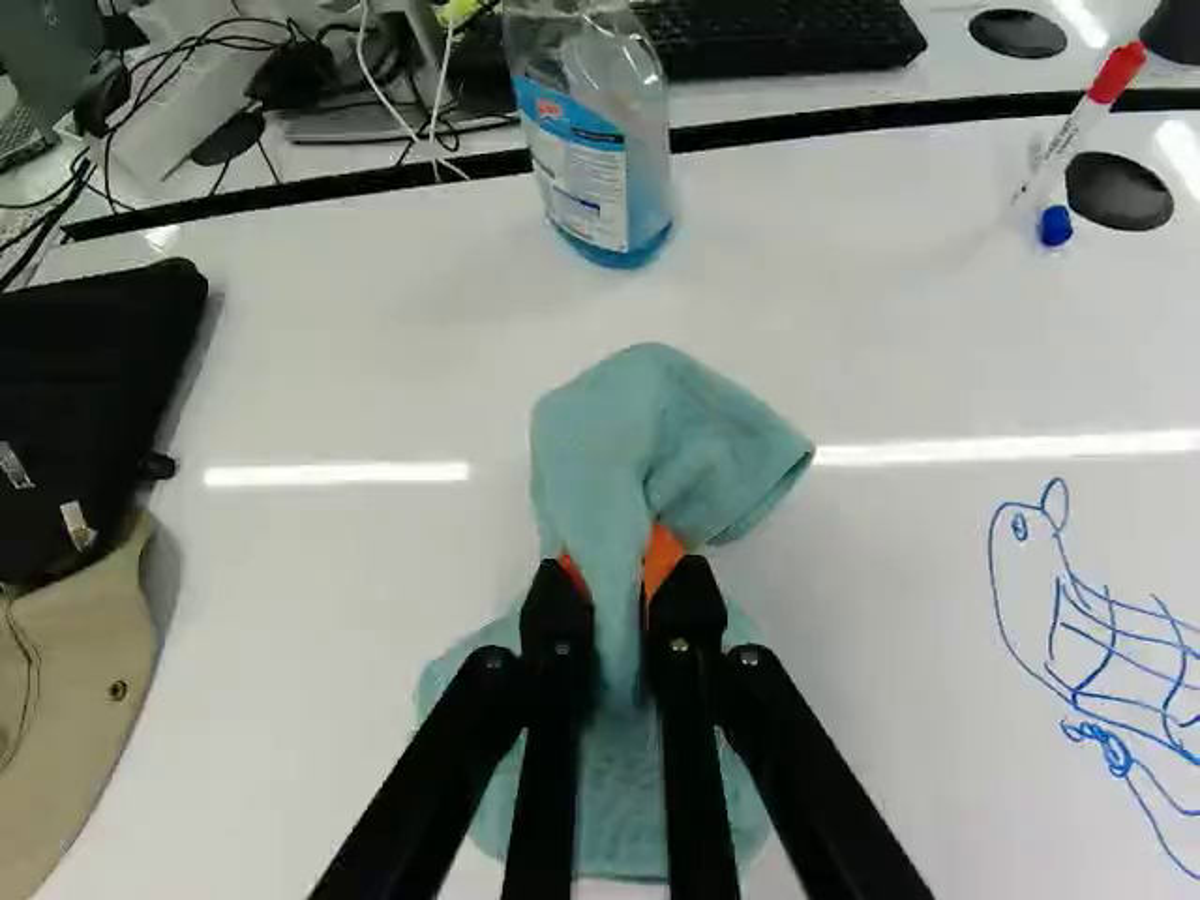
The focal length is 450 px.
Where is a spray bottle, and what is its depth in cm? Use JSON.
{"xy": [599, 139], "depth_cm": 26.7}
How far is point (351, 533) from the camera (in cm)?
29.6
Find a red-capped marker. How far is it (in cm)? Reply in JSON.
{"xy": [1088, 115], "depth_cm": 25.9}
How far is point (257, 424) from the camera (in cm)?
33.8
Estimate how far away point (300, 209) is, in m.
0.43
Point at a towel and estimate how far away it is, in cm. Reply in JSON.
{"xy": [647, 430], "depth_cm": 14.4}
